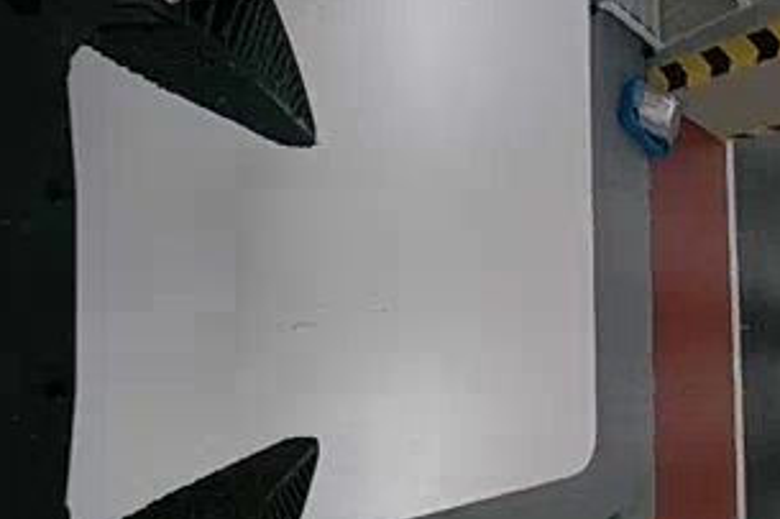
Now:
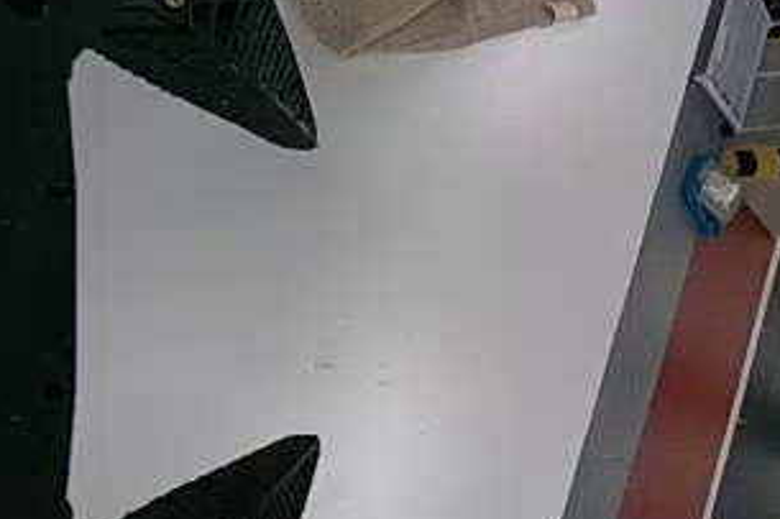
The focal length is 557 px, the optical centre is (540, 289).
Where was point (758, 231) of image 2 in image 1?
[706, 140]
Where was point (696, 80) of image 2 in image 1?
[602, 7]
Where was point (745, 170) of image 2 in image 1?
[676, 82]
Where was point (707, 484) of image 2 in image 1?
[730, 396]
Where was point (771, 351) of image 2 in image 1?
[752, 254]
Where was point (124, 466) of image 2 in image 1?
[119, 470]
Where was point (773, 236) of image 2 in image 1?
[722, 141]
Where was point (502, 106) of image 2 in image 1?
[405, 22]
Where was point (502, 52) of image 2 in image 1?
out of view
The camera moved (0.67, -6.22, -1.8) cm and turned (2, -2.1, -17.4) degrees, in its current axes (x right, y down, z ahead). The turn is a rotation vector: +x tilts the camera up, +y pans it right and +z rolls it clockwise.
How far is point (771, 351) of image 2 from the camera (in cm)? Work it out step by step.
Same point in image 1: (752, 254)
Lens distortion: small
Corrected for the turn = (752, 254) rotated by (-2, 2.1, 17.4) degrees = (773, 342)
Shift in y = 342 - 351 = -9 px, too small to triangulate
Estimated depth ≈ 324.7 cm
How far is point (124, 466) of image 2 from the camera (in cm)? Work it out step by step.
Same point in image 1: (119, 470)
Lens distortion: small
Corrected for the turn = (119, 470) rotated by (-2, 2.1, 17.4) degrees = (110, 357)
Shift in y = 357 - 466 = -109 px
Pixels from centre = 357 - 289 = 68 px
Depth = (focal length * move down - pixels from centre * move ahead) / shift = (557 * (-6.22) - 68 * (-1.8)) / (-109) = (-3464.54 - (-122.4)) / (-109) = -3342.14 / (-109) = 30.7 cm
